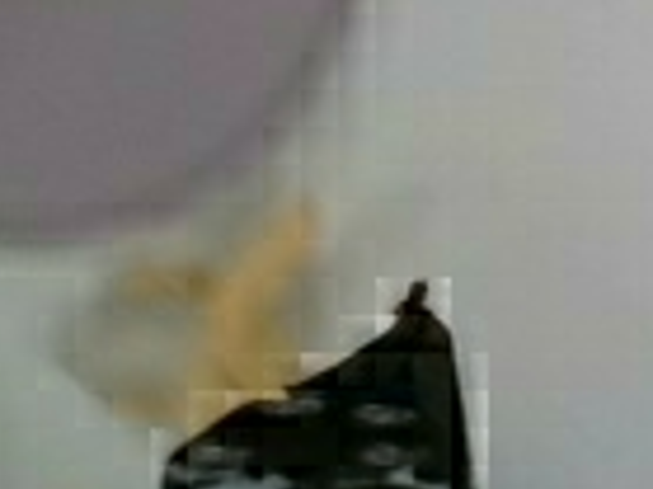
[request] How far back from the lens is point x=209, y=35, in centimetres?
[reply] roughly 49.6 centimetres
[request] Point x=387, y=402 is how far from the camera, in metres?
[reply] roughly 0.136 metres
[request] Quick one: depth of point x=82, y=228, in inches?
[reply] roughly 20.1 inches
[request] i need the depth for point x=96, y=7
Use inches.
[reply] roughly 19.5 inches
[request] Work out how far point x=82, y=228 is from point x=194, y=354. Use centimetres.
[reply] roughly 5.9 centimetres
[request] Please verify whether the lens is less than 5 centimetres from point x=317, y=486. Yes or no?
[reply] no
